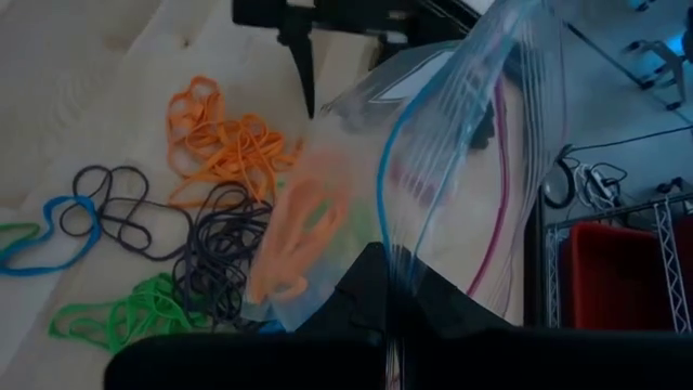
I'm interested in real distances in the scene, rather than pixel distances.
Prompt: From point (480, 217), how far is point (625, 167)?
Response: 263.8 cm.

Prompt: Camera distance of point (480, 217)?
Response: 46.8 cm.

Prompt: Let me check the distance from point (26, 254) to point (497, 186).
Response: 51.2 cm.

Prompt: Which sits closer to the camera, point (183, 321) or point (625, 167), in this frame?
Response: Point (183, 321).

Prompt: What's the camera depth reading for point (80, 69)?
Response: 29.4 cm.

